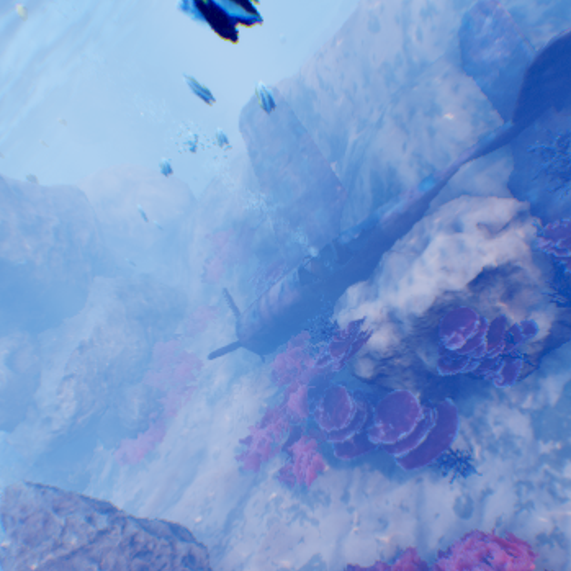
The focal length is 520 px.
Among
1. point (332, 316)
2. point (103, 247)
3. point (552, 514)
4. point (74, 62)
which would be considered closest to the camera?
point (552, 514)

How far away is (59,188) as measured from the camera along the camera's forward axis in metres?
24.5

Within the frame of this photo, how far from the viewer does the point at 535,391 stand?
838 centimetres

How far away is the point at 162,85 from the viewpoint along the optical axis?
54408mm

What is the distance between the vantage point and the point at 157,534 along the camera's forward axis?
31.7 ft

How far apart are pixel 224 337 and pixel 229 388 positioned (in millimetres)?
3052

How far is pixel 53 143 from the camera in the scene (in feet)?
202

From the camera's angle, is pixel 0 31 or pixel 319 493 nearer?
pixel 319 493

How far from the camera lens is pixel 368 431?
9.40 meters

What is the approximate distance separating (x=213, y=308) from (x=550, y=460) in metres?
14.6

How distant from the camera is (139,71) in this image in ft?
176

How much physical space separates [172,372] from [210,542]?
8639 mm

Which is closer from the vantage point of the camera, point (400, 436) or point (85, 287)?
point (400, 436)

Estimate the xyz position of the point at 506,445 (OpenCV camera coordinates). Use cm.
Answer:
(367, 268, 831)

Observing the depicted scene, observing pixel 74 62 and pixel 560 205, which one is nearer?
pixel 560 205

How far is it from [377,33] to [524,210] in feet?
26.7

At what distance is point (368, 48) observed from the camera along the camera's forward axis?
15219 millimetres

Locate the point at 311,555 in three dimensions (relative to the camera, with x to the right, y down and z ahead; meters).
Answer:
(0.49, 5.03, 9.16)

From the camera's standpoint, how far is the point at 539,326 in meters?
8.35

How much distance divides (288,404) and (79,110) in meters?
50.9

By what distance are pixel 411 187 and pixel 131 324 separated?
1259 centimetres

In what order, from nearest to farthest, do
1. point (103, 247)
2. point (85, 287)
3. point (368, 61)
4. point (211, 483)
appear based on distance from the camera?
point (211, 483)
point (368, 61)
point (85, 287)
point (103, 247)

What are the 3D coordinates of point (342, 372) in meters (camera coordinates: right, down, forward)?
(1.38, 2.12, 12.30)
